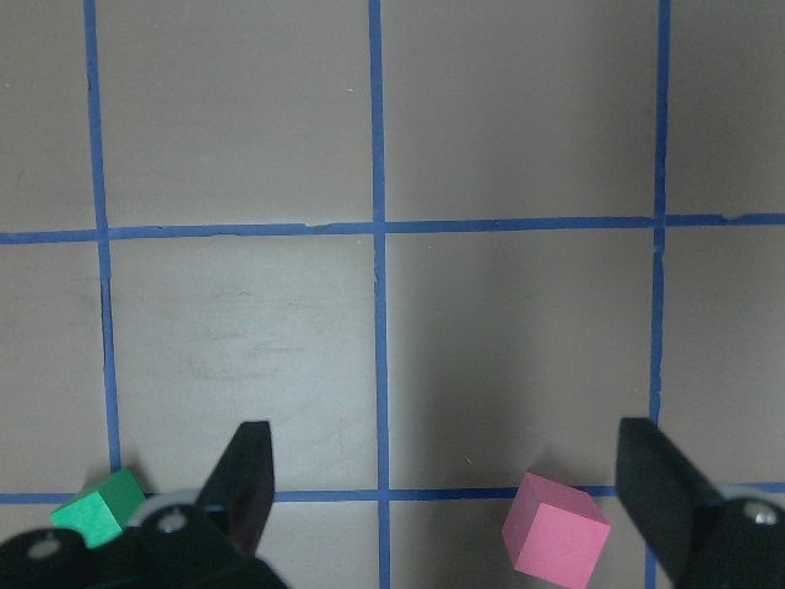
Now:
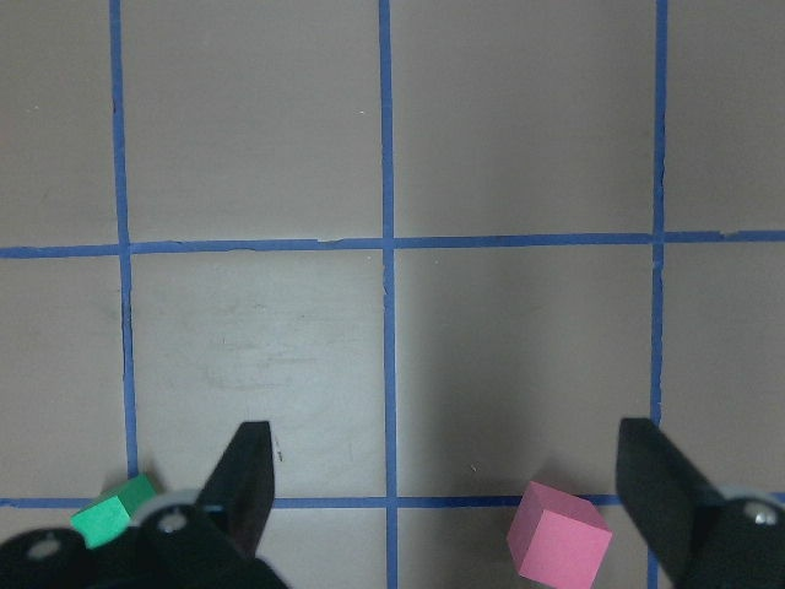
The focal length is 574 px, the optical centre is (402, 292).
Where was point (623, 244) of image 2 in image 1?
[623, 229]
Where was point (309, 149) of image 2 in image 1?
[296, 129]
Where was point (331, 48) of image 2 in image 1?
[318, 22]
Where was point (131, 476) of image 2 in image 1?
[114, 471]
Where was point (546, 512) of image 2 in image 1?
[542, 505]
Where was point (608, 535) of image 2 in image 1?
[607, 528]
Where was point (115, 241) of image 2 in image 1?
[93, 226]
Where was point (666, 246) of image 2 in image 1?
[667, 230]
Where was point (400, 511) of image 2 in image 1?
[392, 503]
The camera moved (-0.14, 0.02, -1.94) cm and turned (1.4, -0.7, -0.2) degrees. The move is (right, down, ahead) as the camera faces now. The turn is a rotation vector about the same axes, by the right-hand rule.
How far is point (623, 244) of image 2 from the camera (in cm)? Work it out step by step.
In image 1: (623, 229)
Lens distortion: small
Corrected for the turn = (623, 229) rotated by (-1.4, 0.7, 0.2) degrees = (631, 244)
Shift in x = 631 - 623 = 8 px, too small to triangulate
Depth ≈ 50.7 cm
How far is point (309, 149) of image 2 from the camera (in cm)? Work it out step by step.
In image 1: (296, 129)
Lens distortion: small
Corrected for the turn = (296, 129) rotated by (-1.4, 0.7, 0.2) degrees = (304, 144)
Shift in x = 304 - 309 = -5 px, too small to triangulate
Depth ≈ 50.8 cm
